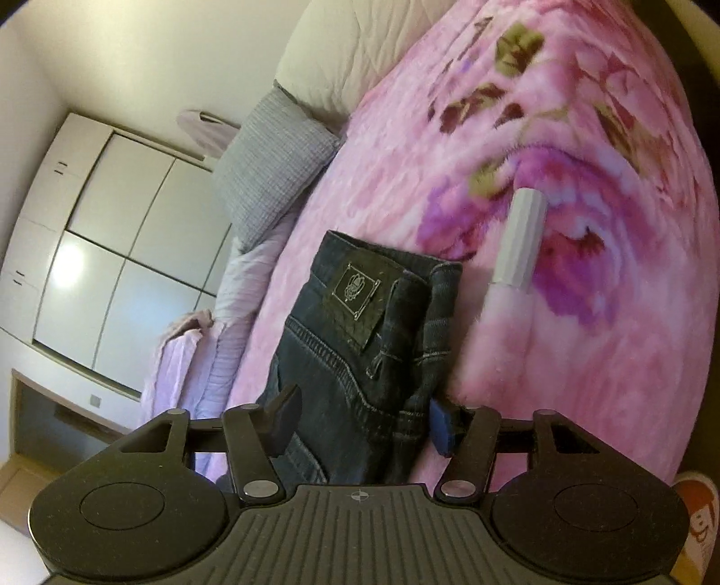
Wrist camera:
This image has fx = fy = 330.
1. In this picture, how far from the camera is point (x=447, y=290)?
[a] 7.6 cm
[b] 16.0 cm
[b] 16.0 cm
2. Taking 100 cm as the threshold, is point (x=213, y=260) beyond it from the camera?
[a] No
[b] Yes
[b] Yes
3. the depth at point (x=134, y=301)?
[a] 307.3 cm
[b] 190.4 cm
[b] 190.4 cm
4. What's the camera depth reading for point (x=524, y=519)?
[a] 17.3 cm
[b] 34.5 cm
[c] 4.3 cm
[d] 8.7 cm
[c] 4.3 cm
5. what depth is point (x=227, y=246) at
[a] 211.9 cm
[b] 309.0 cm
[a] 211.9 cm
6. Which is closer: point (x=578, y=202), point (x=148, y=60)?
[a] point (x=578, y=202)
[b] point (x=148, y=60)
[a] point (x=578, y=202)
